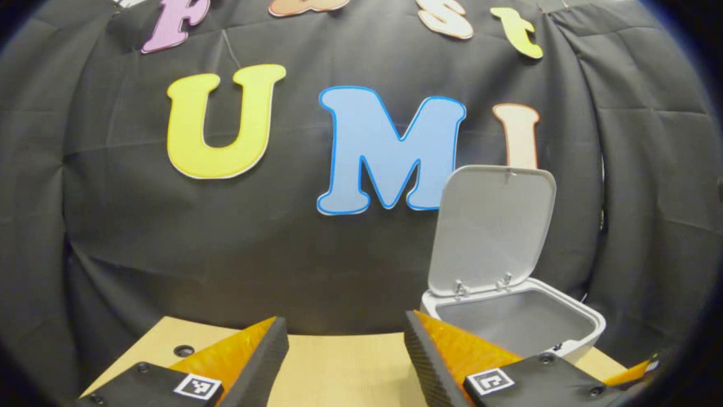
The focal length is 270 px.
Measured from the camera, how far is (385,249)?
2.037 ft

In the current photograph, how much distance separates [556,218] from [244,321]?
95.7cm

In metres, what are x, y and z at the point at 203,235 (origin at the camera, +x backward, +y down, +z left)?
(-0.553, 0.090, 0.386)

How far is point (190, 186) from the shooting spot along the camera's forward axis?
536 millimetres

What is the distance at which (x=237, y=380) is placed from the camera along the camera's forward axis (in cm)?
6.7

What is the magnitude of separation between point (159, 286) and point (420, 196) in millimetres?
774

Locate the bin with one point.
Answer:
(513,323)

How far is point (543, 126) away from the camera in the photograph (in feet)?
2.11

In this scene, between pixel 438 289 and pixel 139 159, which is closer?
pixel 438 289

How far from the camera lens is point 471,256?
35.6 cm

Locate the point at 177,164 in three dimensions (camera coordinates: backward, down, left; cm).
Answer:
(-52.1, -11.1, 45.1)

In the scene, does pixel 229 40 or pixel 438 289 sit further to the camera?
pixel 229 40

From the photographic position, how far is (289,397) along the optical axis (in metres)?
0.40

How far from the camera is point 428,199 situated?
0.62 m

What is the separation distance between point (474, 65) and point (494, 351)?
2.520ft

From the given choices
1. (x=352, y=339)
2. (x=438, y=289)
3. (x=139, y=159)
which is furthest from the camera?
(x=352, y=339)

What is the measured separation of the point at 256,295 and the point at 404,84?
71.1cm

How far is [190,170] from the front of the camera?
52.9 centimetres
